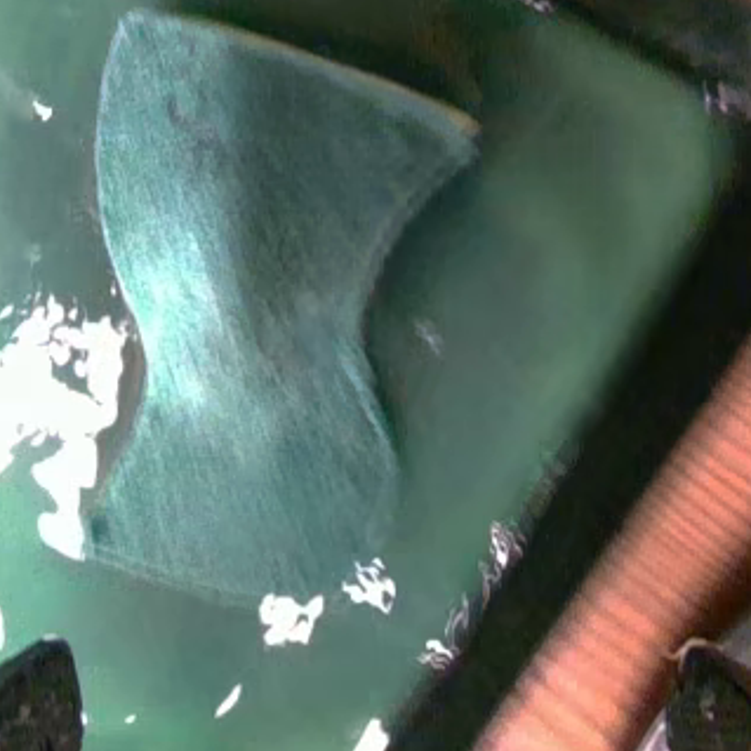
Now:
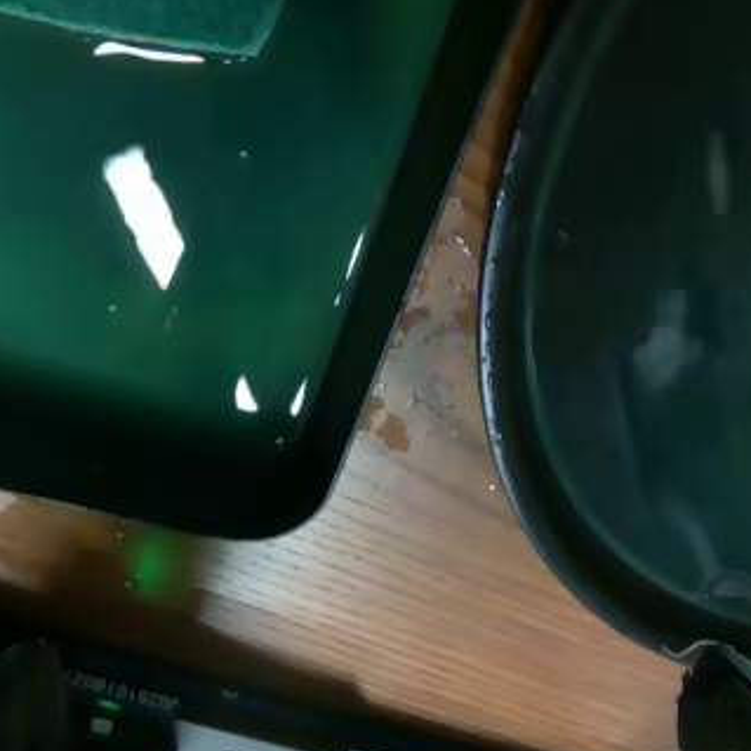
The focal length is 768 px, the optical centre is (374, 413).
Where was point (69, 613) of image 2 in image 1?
out of view
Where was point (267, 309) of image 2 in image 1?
[294, 748]
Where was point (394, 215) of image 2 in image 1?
[427, 691]
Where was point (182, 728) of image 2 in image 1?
out of view
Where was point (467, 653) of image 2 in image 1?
out of view
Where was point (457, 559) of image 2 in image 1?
out of view
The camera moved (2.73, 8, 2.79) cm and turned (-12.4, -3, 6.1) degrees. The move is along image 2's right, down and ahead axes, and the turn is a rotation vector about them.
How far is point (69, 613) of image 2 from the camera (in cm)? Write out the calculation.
In image 1: out of view, so can't triangulate
Estimated depth ≈ 29.2 cm
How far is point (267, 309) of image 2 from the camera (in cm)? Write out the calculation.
In image 1: (294, 748)
Lens distortion: small
Corrected for the turn = (294, 748) rotated by (12.4, 3, -6.1) degrees = (364, 568)
Disparity in y = 568 − 309 = 259 px
Pixels from centre = 568 − 413 = 155 px
Depth = (focal length × move down − pixels from centre × move ahead) / disparity = (768 × 8 − 155 × 2.79) / 259 = (6144 − 432.45) / 259 = 5711.55 / 259 = 22.1 cm
